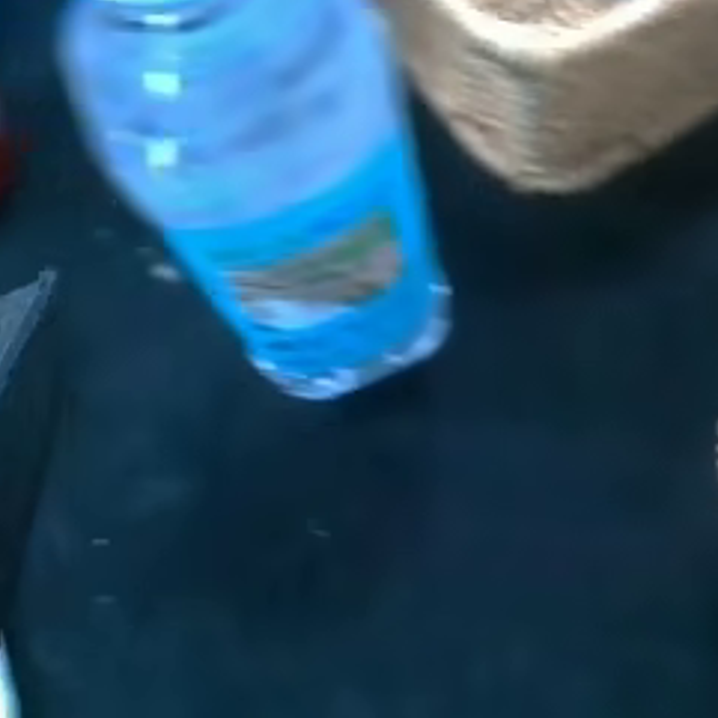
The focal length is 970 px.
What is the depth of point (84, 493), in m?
0.291
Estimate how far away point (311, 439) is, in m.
0.283
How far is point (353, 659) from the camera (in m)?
0.257
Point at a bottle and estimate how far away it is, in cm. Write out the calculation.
Pixel: (230, 75)
Opposite edges: (86, 140), (386, 41)
Size in the image = √((386 − 86)² + (140 − 41)²) = 316 px
Physical size ≈ 5.9 cm
Depth = focal length × physical size ÷ size in the image = 970 × 5.9 ÷ 316 = 18.1 cm
